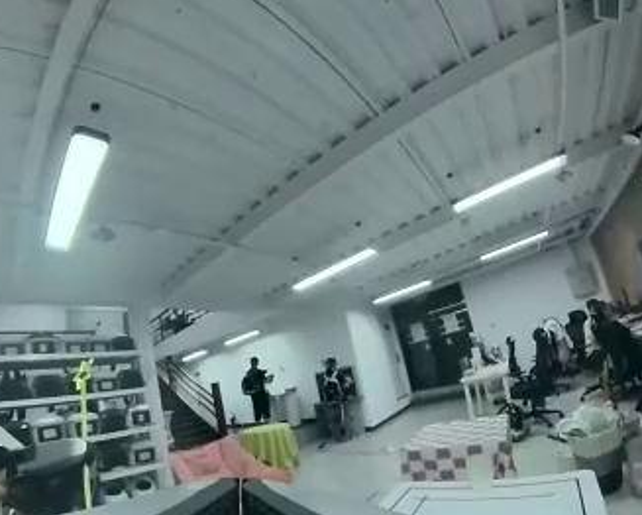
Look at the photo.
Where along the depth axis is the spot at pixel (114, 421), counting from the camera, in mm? roughly 2177 mm
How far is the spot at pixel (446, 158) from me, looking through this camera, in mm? roughly 2983 mm
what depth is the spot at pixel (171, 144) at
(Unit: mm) roughly 1899 mm
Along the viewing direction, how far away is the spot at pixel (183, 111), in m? roughly 1.715 m
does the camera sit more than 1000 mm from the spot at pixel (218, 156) yes
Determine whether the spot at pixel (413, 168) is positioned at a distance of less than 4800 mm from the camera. yes
